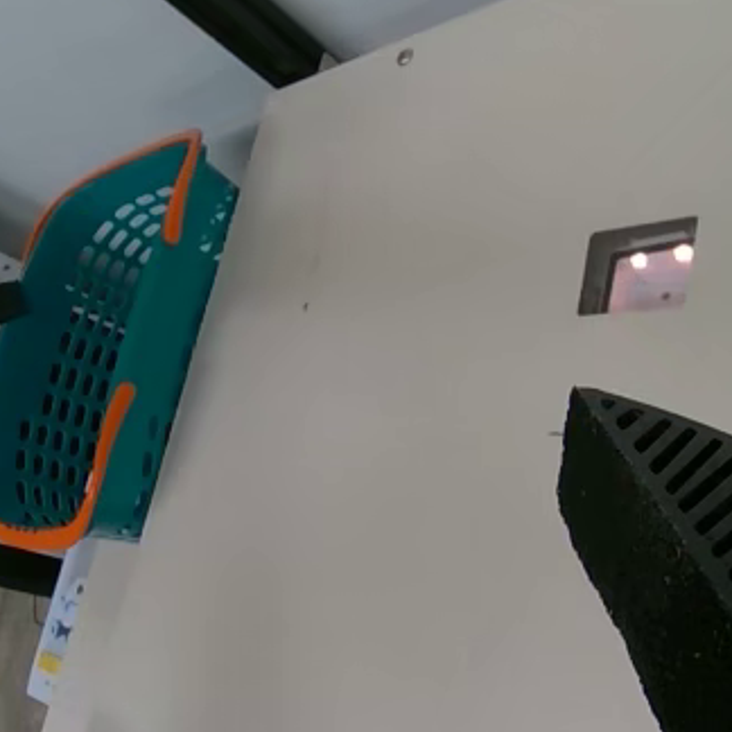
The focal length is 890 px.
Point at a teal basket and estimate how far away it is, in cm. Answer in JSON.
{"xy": [80, 391], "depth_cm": 93.3}
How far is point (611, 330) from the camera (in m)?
0.474
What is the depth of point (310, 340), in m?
0.651
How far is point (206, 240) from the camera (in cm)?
76.9
